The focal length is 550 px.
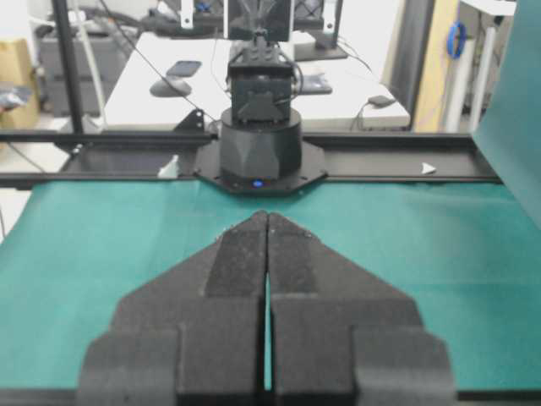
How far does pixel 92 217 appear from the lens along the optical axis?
0.73m

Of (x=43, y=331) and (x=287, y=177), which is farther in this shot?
(x=287, y=177)

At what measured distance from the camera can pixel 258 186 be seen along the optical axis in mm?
777

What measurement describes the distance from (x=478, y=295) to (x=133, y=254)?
1.305 feet

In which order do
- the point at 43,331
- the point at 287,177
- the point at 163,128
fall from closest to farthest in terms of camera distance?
the point at 43,331, the point at 287,177, the point at 163,128

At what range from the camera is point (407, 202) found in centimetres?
77.7

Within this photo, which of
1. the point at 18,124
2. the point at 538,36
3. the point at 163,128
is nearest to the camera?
the point at 538,36

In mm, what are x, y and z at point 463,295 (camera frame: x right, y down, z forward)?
(215, 92, 600)

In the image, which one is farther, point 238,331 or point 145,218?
point 145,218

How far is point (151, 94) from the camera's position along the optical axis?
1196mm

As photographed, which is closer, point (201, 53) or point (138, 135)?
point (138, 135)

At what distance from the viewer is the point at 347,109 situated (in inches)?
46.39

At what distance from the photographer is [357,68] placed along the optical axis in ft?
4.75

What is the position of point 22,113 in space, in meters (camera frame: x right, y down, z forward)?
(-1.358, -0.541, 3.047)

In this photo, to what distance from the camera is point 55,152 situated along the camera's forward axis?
93.7 cm

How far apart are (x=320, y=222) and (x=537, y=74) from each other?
32.7 centimetres

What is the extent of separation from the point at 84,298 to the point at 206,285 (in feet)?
1.72

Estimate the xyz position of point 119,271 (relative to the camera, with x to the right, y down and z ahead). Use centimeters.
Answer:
(-16.8, 6.9, 62.5)

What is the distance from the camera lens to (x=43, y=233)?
691 millimetres

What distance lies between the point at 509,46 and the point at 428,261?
328 millimetres

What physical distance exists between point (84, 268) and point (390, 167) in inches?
19.44

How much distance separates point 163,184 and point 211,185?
71 mm

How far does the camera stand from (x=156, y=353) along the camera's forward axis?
0.08 meters
